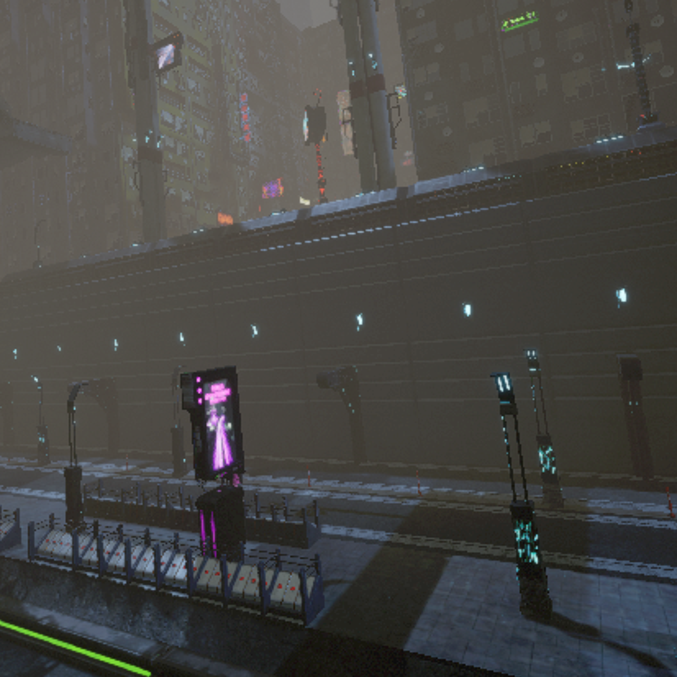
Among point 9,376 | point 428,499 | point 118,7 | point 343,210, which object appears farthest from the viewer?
point 118,7

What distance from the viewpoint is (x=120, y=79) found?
4879cm

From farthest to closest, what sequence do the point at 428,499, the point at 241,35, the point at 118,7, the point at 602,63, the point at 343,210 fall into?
the point at 241,35
the point at 118,7
the point at 602,63
the point at 343,210
the point at 428,499

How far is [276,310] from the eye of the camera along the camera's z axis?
30369 millimetres

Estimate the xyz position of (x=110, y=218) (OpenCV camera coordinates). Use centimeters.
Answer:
(-2353, -1238, 5041)

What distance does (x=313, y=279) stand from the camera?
29031 millimetres

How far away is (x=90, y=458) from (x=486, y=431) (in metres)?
24.2

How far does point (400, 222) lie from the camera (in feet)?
89.6

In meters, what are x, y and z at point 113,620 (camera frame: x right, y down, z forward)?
(-6.57, 8.04, 15.57)

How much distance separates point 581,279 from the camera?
24.2 meters

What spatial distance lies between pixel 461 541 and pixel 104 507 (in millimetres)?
14127

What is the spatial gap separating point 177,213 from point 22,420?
28.0m

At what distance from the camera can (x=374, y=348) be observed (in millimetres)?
27928

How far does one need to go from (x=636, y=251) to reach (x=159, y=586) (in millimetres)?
21766

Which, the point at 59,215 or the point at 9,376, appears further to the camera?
the point at 59,215

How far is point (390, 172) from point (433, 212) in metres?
6.08

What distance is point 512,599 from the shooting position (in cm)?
1466

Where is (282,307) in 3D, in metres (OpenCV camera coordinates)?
(-3.30, -1.91, 29.93)

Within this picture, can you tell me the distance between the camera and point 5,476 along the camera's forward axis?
30.1m

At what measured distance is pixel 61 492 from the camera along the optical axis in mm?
26073

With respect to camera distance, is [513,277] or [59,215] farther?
[59,215]

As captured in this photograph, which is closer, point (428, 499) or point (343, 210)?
point (428, 499)

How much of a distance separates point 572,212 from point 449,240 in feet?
17.3
